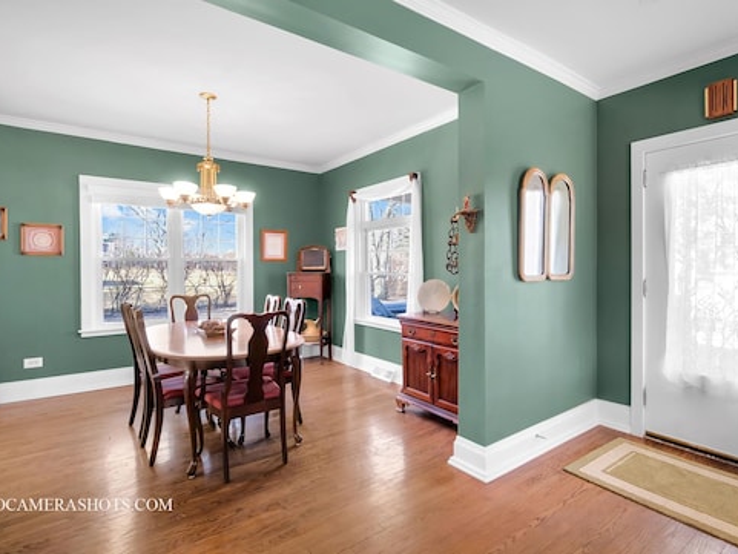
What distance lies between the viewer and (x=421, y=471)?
2.72m

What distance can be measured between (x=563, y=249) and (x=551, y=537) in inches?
74.2

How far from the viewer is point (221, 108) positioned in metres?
4.04

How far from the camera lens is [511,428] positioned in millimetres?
2789

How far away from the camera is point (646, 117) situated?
301 cm

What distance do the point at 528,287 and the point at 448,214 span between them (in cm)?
152

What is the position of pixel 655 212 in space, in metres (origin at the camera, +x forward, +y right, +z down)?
(2.97, 2.10, -0.47)

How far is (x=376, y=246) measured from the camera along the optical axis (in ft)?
17.5

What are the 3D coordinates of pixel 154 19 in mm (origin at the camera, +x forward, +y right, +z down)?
(2623, -1242, -1506)

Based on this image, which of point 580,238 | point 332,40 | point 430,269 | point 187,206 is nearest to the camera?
point 332,40

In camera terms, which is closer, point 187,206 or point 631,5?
point 631,5

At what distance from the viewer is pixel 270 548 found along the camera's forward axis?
80.9 inches

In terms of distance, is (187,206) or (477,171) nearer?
(477,171)

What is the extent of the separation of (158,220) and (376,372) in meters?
3.11

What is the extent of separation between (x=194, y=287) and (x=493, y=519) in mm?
4449

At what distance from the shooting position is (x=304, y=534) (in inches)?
84.6

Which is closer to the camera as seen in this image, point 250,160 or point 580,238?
point 580,238

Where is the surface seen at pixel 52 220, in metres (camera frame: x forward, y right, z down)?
(4.69, -3.22, -0.58)

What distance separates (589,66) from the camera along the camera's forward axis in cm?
295

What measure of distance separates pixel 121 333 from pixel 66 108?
2.33 metres

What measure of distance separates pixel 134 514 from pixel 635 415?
335 centimetres

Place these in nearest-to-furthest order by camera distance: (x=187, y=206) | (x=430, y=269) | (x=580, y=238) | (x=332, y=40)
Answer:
1. (x=332, y=40)
2. (x=580, y=238)
3. (x=430, y=269)
4. (x=187, y=206)

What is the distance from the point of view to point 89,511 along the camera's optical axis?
95.6 inches
